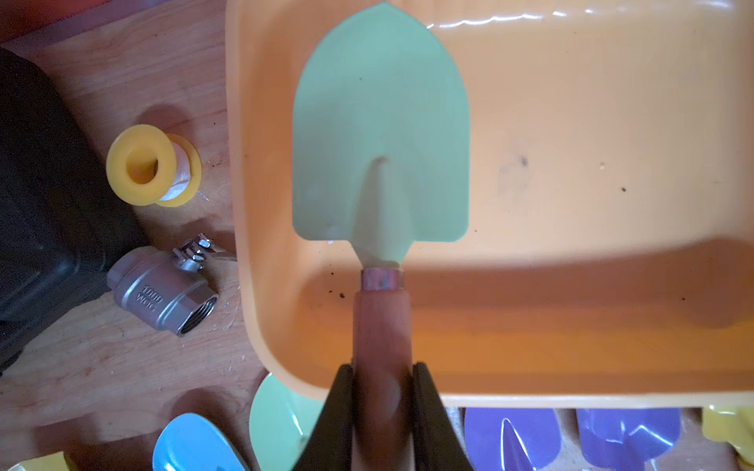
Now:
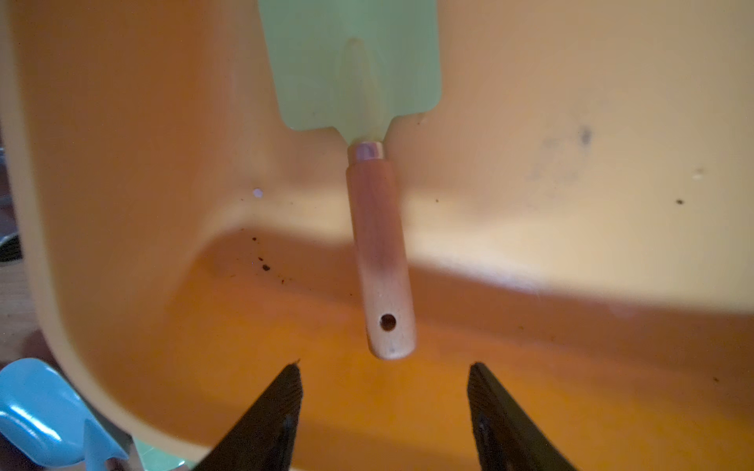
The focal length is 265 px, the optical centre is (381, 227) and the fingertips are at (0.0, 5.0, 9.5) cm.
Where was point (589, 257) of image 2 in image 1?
[558, 233]
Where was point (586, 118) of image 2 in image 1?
[521, 150]
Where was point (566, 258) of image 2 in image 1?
[542, 237]
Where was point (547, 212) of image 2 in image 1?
[517, 212]
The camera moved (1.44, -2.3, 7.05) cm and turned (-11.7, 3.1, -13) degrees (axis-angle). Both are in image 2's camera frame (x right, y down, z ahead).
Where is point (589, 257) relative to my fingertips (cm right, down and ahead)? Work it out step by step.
Same point in image 1: (558, 233)
Lens distortion: small
Corrected for the turn = (558, 233) rotated by (11.7, -3.1, 13) degrees = (539, 217)
Disparity in x = 539 - 589 = -50 px
Pixels from centre = 539 - 381 = 158 px
Depth = (focal length * move right - pixels from centre * move ahead) / disparity = (265 * 1.44 - 158 * 7.05) / (-50) = (381.6 - 1113.9) / (-50) = -732.3 / (-50) = 14.6 cm
Right of the camera = (x - centre x) * depth / focal length = (589 - 381) * 14.6 / 265 = 11.5 cm
Down from the camera = (y - centre y) * depth / focal length = (257 - 227) * 14.6 / 265 = 1.7 cm
Offset = (right, down, depth) - fingertips = (11.5, 1.7, 14.6) - (0.0, 5.0, 9.5) = (11.5, -3.3, 5.1) cm
If I closed now, would that point be between the fingertips? no
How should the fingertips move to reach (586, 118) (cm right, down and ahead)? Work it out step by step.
Same point in image 1: (521, 150)
Lens distortion: small
Corrected for the turn = (521, 150) rotated by (11.7, -3.1, 13) degrees = (533, 125)
Disparity in x = 533 - 586 = -53 px
Pixels from centre = 533 - 381 = 152 px
Depth = (focal length * move right - pixels from centre * move ahead) / disparity = (265 * 1.44 - 152 * 7.05) / (-53) = (381.6 - 1071.6) / (-53) = -690 / (-53) = 13.0 cm
Right of the camera ≈ 10.1 cm
Down from the camera ≈ -5.0 cm
Offset = (right, down, depth) - fingertips = (10.1, -5.0, 13.0) - (0.0, 5.0, 9.5) = (10.1, -10.0, 3.5) cm
If I closed now, would that point be between the fingertips? no
